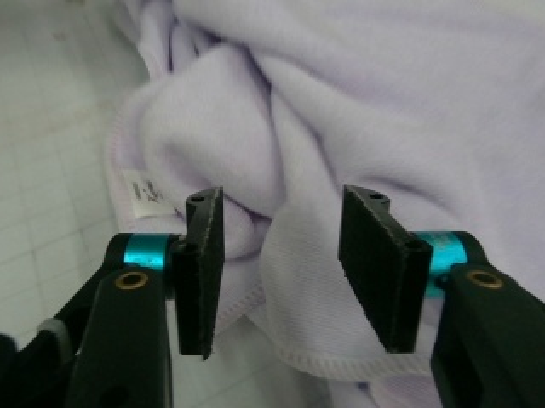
depth reading for the small white label at 143,192: 18.3cm
the spot at 392,337 distance from the towel at 411,102: 16.8cm
point-to-point distance the spot at 411,332–the small white label at 143,192: 14.5cm
measured depth of the towel at 411,102: 21.3cm
farther from viewpoint the spot at 392,337 vs the spot at 106,135: The spot at 106,135
